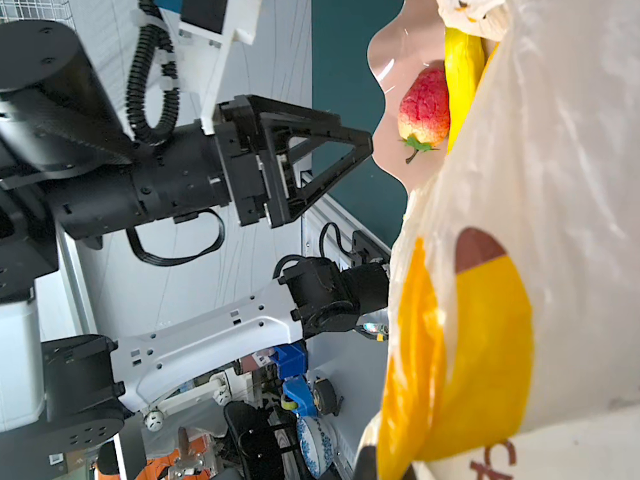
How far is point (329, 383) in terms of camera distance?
94.5 cm

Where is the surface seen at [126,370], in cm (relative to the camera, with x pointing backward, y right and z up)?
(-47.4, -19.2, -12.3)

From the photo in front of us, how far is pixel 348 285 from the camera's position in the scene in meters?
0.551

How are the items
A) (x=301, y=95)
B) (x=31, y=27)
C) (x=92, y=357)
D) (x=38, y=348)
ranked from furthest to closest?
(x=301, y=95) > (x=92, y=357) > (x=38, y=348) > (x=31, y=27)

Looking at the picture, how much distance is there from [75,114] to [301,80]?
551 millimetres

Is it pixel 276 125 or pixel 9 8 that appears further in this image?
pixel 9 8

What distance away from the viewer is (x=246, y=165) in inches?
11.22

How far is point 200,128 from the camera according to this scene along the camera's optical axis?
11.58 inches

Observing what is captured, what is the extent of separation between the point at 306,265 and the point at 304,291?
0.033 meters

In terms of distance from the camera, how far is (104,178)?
28.8 cm

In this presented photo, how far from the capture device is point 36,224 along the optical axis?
0.937 ft

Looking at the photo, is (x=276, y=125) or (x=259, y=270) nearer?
(x=276, y=125)

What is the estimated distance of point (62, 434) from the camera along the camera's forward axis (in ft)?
1.448

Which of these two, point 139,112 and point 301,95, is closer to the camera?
point 139,112

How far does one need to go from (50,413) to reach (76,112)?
1.009 feet

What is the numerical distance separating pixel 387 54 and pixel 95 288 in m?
0.655

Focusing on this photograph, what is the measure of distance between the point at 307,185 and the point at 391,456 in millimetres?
228

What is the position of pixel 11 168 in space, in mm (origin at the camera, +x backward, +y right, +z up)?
(-265, -168, 38)

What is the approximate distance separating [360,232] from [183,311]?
0.437 m

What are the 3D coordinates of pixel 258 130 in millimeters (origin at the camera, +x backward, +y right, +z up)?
(-280, -36, 66)

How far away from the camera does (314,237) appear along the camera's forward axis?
871 millimetres

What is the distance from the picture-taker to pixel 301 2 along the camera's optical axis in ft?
2.267

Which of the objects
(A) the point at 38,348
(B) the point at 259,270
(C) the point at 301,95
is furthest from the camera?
(B) the point at 259,270
